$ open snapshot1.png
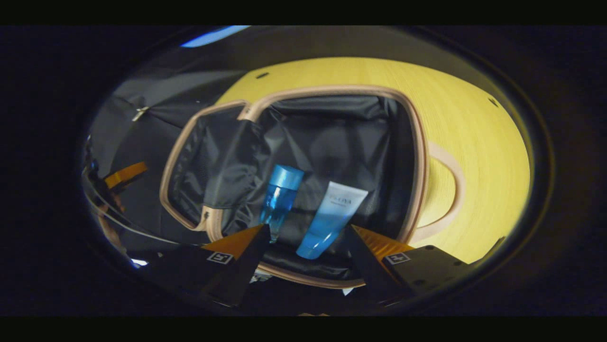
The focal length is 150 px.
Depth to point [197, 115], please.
Roughly 10.5 inches from the viewpoint.
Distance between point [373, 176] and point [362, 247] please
Estimated: 5.0 inches.
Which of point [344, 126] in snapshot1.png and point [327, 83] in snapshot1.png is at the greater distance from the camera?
Point [327, 83] in snapshot1.png, by depth.
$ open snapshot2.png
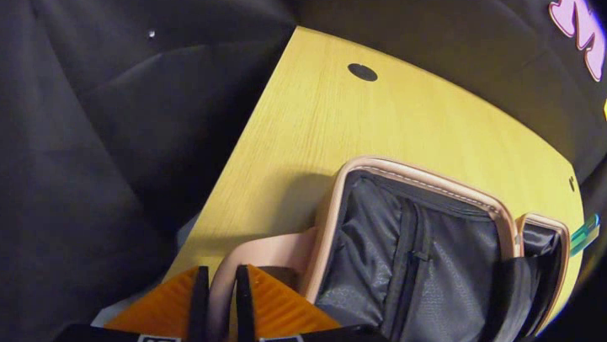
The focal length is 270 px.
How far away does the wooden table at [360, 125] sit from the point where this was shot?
It's about 14.4 inches away.
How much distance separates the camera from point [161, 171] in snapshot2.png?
Point [161, 171] in snapshot2.png sits about 20.1 inches away.
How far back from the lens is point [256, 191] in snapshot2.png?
It's roughly 10.0 inches from the lens.
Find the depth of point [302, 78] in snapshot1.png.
Looks like 11.3 inches.
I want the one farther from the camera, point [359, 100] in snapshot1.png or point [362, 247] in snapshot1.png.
point [359, 100] in snapshot1.png
